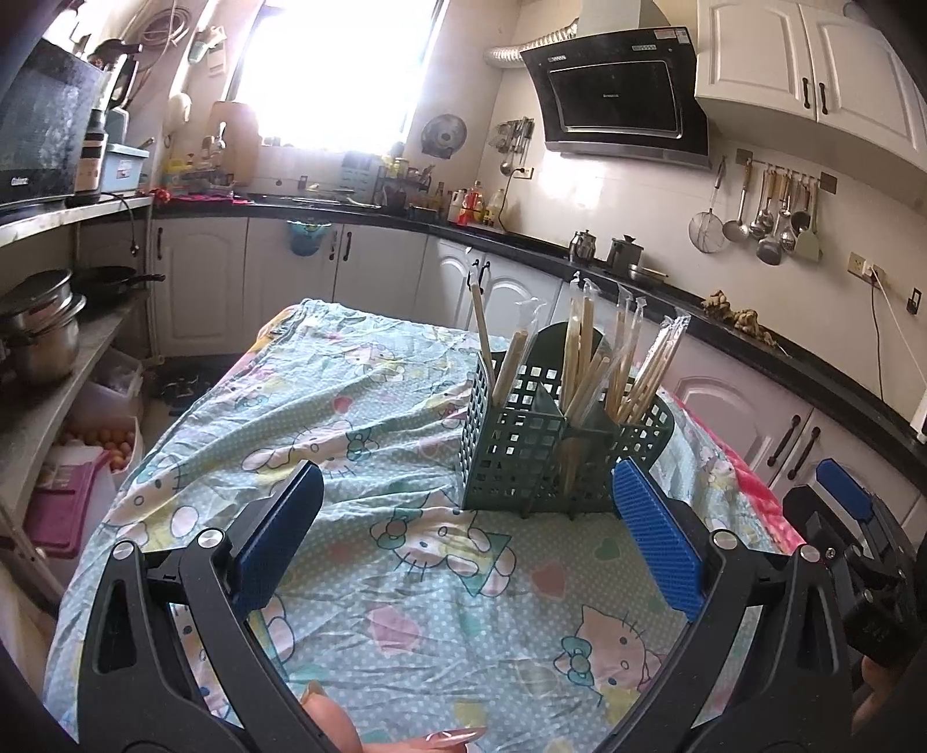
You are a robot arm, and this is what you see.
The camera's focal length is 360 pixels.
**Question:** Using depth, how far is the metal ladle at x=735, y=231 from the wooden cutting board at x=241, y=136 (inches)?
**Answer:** 88.5

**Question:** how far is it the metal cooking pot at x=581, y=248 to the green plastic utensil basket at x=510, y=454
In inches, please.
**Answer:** 48.7

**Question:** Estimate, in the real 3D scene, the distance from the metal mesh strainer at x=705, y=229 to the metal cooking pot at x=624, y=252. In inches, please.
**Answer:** 13.9

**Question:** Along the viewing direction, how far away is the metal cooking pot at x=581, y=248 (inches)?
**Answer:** 51.1

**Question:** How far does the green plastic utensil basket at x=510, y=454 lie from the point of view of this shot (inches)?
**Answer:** 10.7

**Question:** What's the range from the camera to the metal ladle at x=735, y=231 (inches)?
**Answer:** 37.4

